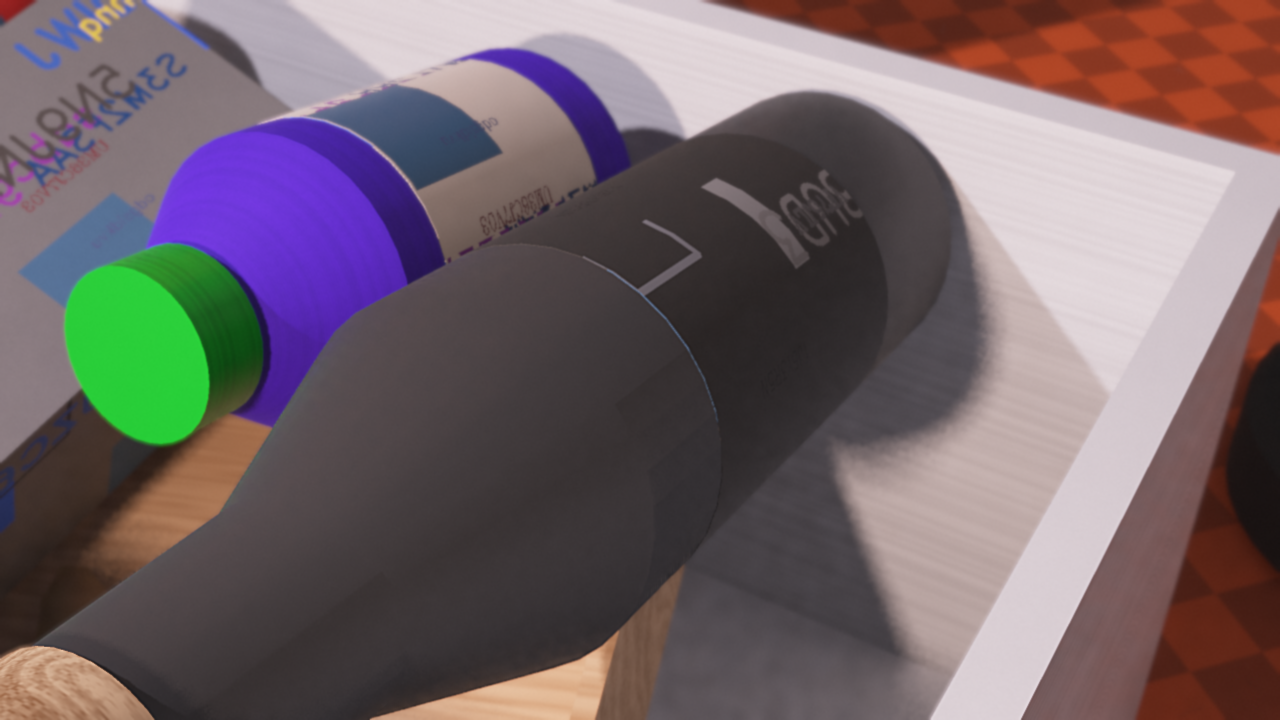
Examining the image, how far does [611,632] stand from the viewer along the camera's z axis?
9.22 inches

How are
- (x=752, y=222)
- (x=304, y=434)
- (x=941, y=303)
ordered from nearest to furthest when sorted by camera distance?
1. (x=304, y=434)
2. (x=752, y=222)
3. (x=941, y=303)

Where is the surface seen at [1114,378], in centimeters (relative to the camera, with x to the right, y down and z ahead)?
(10.0, 0.4, 34.9)

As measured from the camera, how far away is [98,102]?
349 millimetres

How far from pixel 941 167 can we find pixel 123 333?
0.17 metres

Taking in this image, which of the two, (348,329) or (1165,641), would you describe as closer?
(348,329)

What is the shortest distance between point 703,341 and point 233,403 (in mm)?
79

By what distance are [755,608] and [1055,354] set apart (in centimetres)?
13.0

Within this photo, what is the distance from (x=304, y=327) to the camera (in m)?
0.27

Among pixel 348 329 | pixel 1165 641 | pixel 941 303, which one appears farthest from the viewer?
pixel 1165 641

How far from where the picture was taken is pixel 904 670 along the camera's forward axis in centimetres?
43.1

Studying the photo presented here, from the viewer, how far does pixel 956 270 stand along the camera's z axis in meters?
0.35

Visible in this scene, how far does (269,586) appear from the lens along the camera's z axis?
18.7 cm

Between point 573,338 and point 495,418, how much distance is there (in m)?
0.02

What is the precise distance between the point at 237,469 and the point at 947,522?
0.17 meters

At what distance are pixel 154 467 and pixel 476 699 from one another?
0.11 metres

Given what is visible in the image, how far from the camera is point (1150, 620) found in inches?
13.90

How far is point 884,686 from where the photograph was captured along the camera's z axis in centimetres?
42.6

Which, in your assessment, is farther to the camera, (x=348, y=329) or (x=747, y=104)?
(x=747, y=104)

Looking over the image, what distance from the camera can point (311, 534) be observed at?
0.20 metres

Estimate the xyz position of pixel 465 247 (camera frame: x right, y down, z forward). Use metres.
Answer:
(-0.031, -0.020, 0.292)

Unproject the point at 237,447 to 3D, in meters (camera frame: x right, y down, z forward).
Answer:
(-0.095, 0.021, 0.389)

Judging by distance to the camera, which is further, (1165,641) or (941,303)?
(1165,641)
